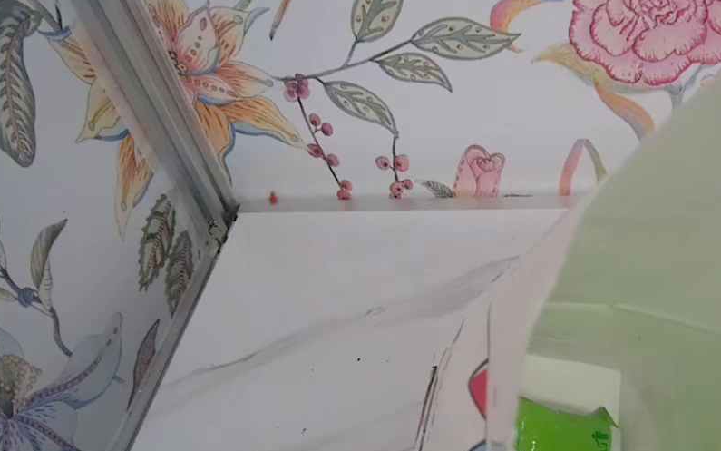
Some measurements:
pixel x=384, y=186 z distance from camera: 0.655 m
est. distance pixel x=106, y=439 to pixel x=384, y=186: 0.329 m
pixel x=407, y=237 camera depth: 0.586 m
camera-nearest of pixel x=142, y=15 and pixel x=6, y=77: Pixel x=6, y=77
